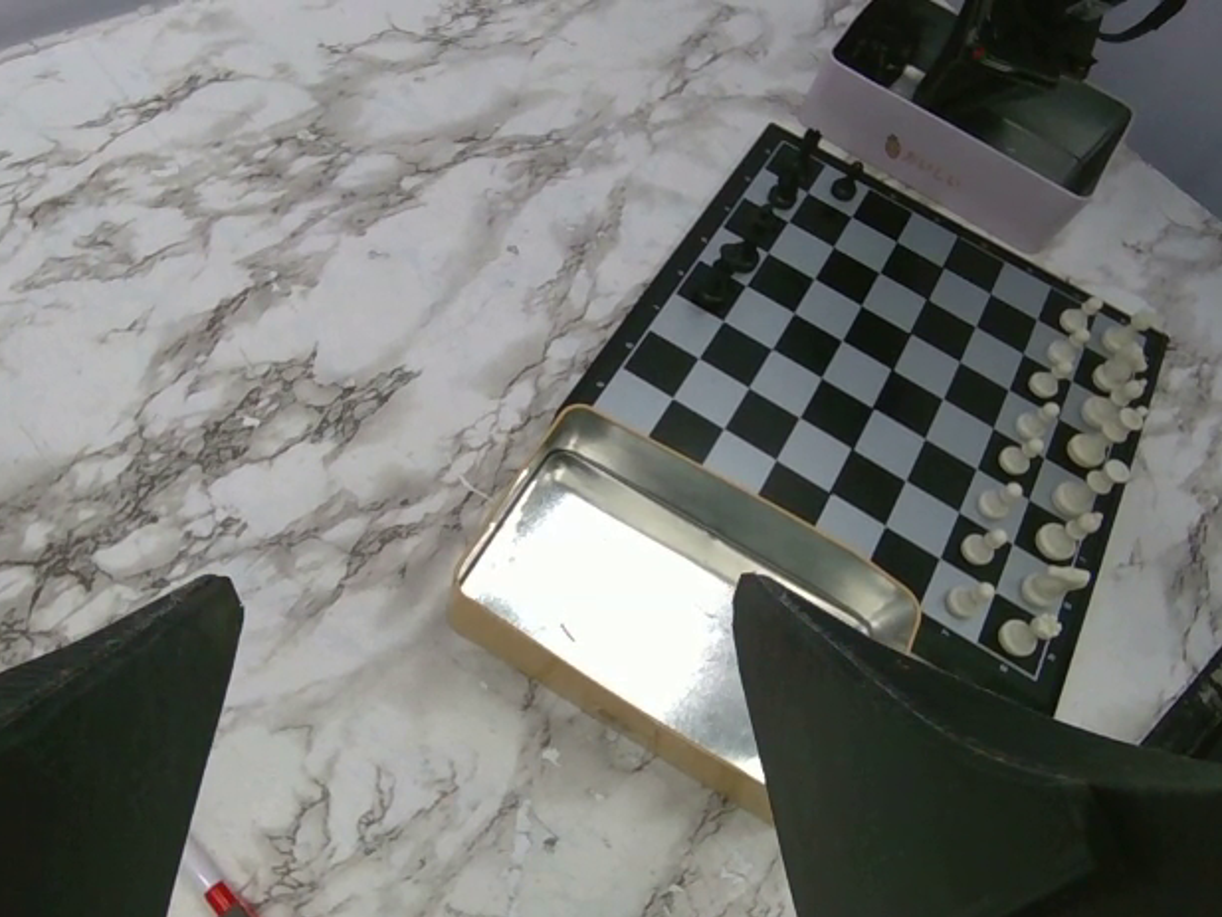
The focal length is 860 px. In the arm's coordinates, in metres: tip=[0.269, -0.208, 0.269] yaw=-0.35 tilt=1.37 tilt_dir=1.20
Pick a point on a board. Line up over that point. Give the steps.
Board: at (828, 375)
Going straight down, the gripper lands at: (437, 810)
Gap right in the image ≈ 0.207 m
Gap up in the image ≈ 0.228 m
Image right, in the arm's axes = (cos(yaw), sin(yaw)) = (cos(-0.35), sin(-0.35)) = (0.939, -0.343)
Image up, in the arm's axes = (-sin(yaw), cos(yaw)) = (0.343, 0.939)
Move = gap right × image right + gap up × image up = 0.207 × (0.939, -0.343) + 0.228 × (0.343, 0.939) = (0.273, 0.143) m
New position = tip + move = (0.269, -0.208) + (0.273, 0.143) = (0.542, -0.065) m
Length of the move = √(0.273² + 0.143²) = 0.308 m
Lined up before moving (within 0.02 m)? 0.308 ≥ 0.02, so no
